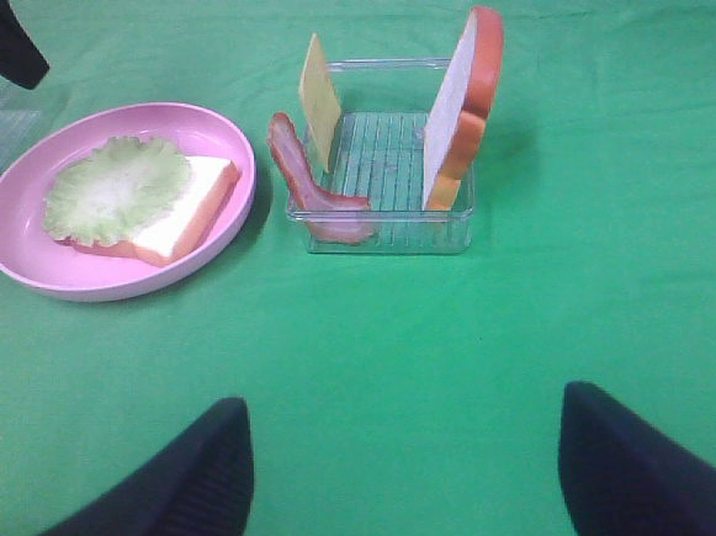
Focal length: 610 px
Input: Sideways adjustment for the plate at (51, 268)? Roughly is fine. Use a full sentence.
Output: The lateral offset of the plate from the gripper fingertips is 0.25 m left.
Input: How far does the plate lie from the point of view of this shot? Roughly is fine. Use a full sentence.
Output: From where the picture was taken, the plate is about 0.46 m away.
